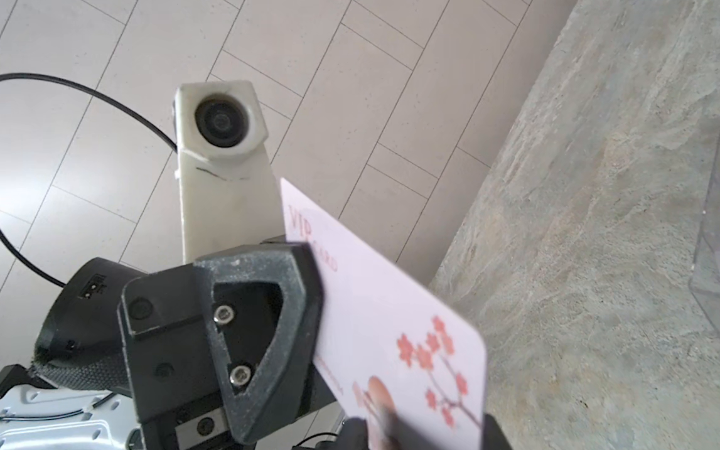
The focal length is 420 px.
the glossy pale pink card @ 404,316 observed depth = 8 centimeters.
pixel 319,137 observed depth = 69 centimeters.
pixel 542,242 observed depth = 45 centimeters.
pixel 232,187 observed depth = 22 centimeters.
